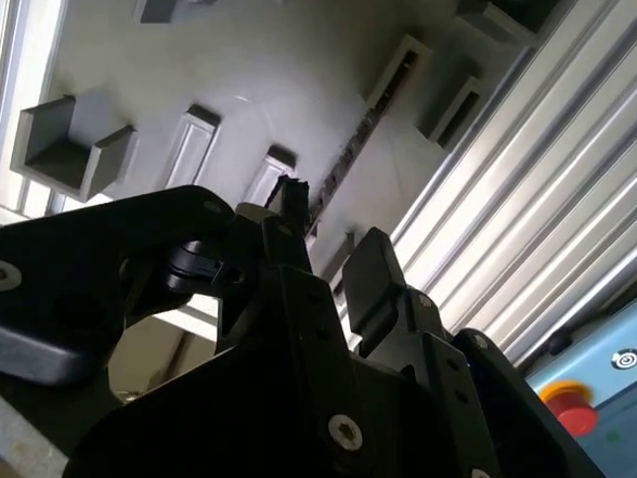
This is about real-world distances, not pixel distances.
As the crow flies, the point at <232, 177> to the point at <298, 260> is 15.6 cm.
Given the point at <298, 260> and the point at <232, 177>, the farther one from the lens is the point at <232, 177>.
From the viewpoint of this photo, the point at <416, 41> is 19.3 cm away.
